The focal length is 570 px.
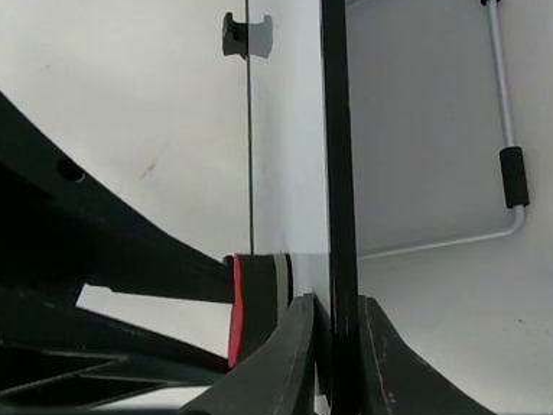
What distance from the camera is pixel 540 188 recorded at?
0.774 ft

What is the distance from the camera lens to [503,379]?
0.766ft

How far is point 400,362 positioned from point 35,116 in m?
0.601

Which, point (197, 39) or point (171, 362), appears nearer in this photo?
point (171, 362)

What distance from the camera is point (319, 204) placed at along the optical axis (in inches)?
5.23

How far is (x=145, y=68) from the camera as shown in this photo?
18.92 inches

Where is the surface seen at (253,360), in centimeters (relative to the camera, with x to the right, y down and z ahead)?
(-0.4, 2.7, 9.9)

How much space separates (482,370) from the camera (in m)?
0.241

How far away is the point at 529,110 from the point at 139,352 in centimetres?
19.1

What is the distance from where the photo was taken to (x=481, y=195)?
25.4cm

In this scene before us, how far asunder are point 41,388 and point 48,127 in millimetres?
442

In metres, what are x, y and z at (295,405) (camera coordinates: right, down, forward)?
(0.003, 0.028, 0.079)

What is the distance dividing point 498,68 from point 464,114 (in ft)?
0.085

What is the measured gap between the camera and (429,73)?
28.5 centimetres

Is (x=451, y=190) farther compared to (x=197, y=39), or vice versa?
(x=197, y=39)

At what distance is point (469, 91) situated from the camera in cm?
26.7

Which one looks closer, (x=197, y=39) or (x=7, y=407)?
(x=7, y=407)

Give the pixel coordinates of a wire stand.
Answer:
[504,80]
